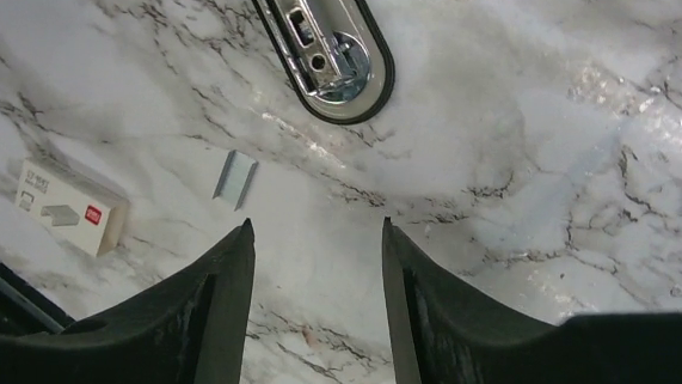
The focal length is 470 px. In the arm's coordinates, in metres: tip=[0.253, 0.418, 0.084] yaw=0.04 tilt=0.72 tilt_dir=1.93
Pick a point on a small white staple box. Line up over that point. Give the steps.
Small white staple box: at (79, 209)
Where the gripper would land: (360, 193)
Error right in the image ≈ -0.141 m
Error up in the image ≈ -0.012 m
Image right, in the arm's axes = (cos(yaw), sin(yaw)) = (cos(0.04), sin(0.04)) = (0.999, 0.040)
Image up, in the arm's axes = (-sin(yaw), cos(yaw)) = (-0.040, 0.999)
Move = error right · image right + error up · image up = -0.141 · (0.999, 0.040) + (-0.012) · (-0.040, 0.999) = (-0.140, -0.018) m
Target = tip + move = (0.253, 0.418) + (-0.140, -0.018) = (0.113, 0.400) m
Length of the move = √((-0.140)² + (-0.018)²) = 0.141 m
Lined up before the move (within 0.02 m)? 0.141 ≥ 0.02, so no
